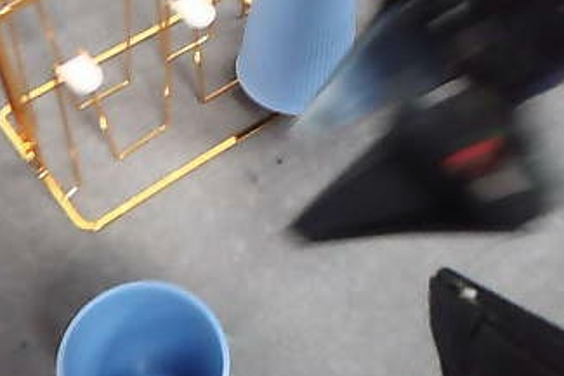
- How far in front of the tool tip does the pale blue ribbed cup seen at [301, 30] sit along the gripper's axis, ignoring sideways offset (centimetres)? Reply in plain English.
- For the fingertips to be even with the pale blue ribbed cup seen at [301, 30], the arm must advance 36.6 centimetres.
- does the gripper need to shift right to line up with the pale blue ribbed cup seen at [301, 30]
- Yep.
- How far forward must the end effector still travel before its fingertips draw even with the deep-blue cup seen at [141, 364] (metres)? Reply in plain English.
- Moving straight along its axis, the tool tip reaches the level of the deep-blue cup seen at [141, 364] after 0.273 metres.
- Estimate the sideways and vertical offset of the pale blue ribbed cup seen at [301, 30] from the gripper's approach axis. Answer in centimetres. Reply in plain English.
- To line the gripper up with the pale blue ribbed cup seen at [301, 30] in its own frame, it should move 6.8 centimetres right and 3.5 centimetres down.
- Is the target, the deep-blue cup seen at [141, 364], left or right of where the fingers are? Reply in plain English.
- Relative to the gripper, the deep-blue cup seen at [141, 364] is on the left.
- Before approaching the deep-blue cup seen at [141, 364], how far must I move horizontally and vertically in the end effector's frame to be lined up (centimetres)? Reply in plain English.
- The sideways and vertical offset from the gripper's axis to the deep-blue cup seen at [141, 364] is 2.9 centimetres left and 21.5 centimetres down.
